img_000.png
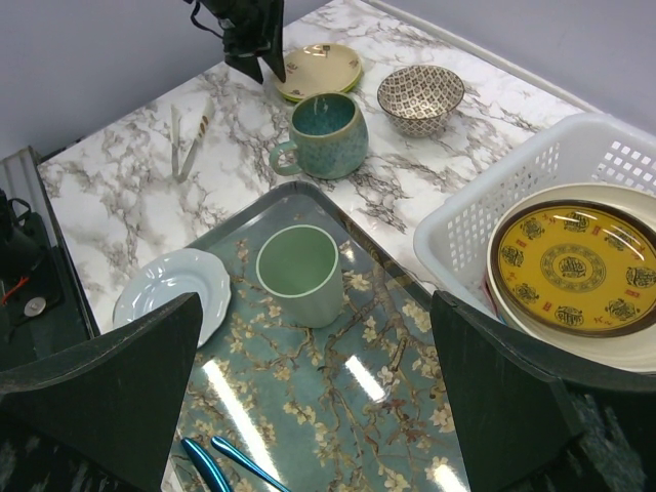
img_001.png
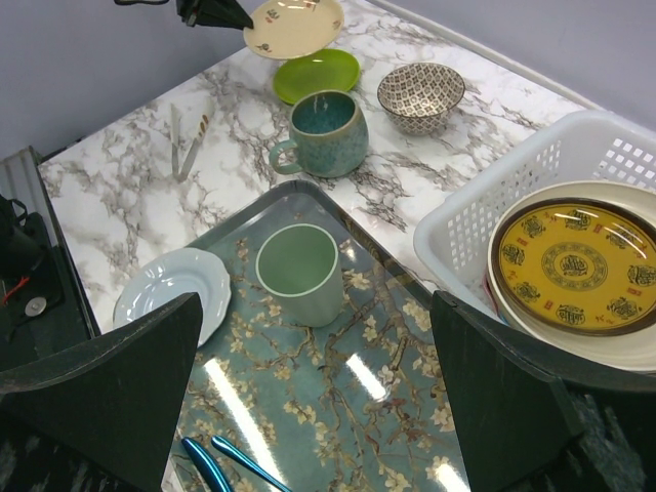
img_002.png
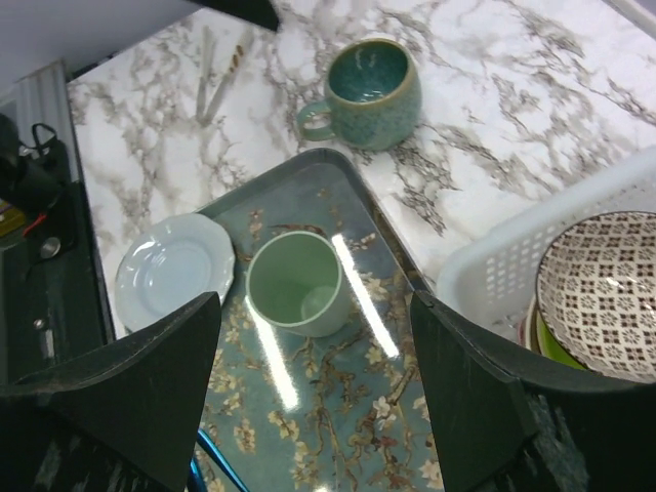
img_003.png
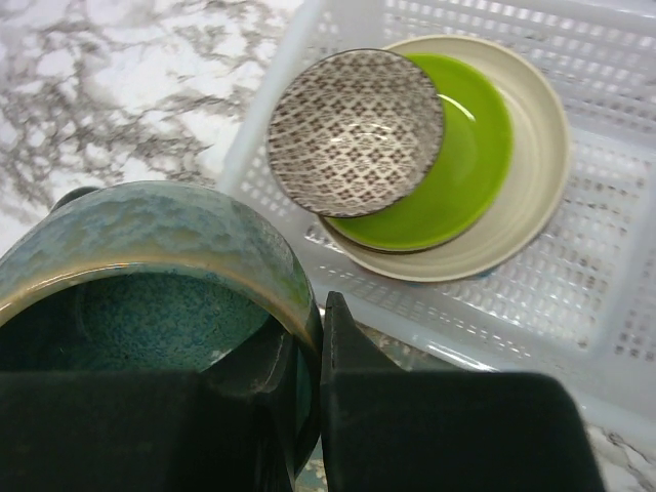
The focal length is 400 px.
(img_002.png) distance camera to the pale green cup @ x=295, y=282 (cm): 38
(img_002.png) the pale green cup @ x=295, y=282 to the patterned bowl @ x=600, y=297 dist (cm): 25
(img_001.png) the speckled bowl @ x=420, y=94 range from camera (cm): 60
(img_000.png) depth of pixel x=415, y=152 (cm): 57
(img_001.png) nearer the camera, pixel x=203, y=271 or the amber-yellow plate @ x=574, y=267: amber-yellow plate @ x=574, y=267
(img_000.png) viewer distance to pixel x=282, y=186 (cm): 56
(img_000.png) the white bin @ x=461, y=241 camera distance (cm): 42
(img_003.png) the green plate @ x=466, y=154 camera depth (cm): 29
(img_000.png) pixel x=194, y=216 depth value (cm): 58
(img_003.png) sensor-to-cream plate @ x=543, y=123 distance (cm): 29
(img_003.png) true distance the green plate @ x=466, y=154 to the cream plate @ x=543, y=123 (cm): 6
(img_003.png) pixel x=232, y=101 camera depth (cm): 43
